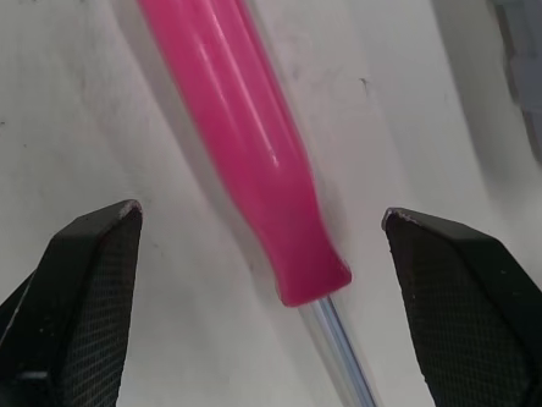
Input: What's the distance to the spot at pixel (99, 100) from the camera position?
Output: 10.3 cm
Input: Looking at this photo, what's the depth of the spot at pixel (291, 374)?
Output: 12.8 cm
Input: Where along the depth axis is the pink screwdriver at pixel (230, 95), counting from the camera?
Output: 9.3 cm
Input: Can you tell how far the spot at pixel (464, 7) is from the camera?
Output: 10.4 cm
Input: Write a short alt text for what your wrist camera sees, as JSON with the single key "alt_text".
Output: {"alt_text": "A pink-handled screwdriver lying on a white surface between two black gripper fingers"}
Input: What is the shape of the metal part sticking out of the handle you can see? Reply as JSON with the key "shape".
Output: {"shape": "long, thin, straight rod"}
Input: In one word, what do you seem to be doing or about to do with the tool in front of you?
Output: Grasping
